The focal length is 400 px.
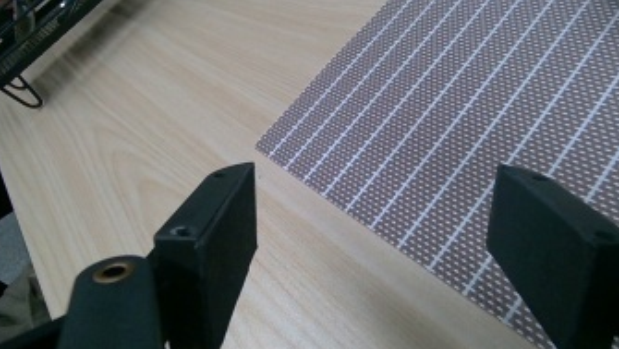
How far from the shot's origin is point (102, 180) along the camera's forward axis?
236 millimetres

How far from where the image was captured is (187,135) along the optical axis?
22.2 cm

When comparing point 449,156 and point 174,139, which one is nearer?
point 449,156

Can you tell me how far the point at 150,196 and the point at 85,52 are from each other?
220mm

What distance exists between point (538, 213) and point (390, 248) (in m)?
0.062

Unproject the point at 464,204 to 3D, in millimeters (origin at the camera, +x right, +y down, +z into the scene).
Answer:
(51, 10, 130)

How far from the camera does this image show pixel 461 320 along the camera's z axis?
113mm

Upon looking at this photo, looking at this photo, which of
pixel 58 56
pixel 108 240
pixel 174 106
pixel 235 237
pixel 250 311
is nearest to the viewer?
pixel 235 237

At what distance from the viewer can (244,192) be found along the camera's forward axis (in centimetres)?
9.4

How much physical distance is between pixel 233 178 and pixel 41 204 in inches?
8.41

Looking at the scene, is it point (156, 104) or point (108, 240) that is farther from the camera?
point (156, 104)

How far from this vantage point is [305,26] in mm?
226

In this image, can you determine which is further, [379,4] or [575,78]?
[379,4]

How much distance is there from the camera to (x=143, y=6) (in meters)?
0.356

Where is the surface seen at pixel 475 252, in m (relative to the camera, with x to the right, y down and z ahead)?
(0.051, 0.024, 0.120)

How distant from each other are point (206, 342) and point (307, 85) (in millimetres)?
145

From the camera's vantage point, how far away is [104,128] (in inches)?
10.54

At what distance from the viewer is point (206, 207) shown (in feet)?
0.264

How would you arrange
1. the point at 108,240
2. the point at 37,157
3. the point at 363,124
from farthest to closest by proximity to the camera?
the point at 37,157, the point at 108,240, the point at 363,124

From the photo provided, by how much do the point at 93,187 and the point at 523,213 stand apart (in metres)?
0.228

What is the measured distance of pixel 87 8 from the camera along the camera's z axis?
31.6 centimetres

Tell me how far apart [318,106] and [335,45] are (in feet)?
0.132

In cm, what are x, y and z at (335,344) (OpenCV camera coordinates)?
(0.8, 5.3, 12.6)
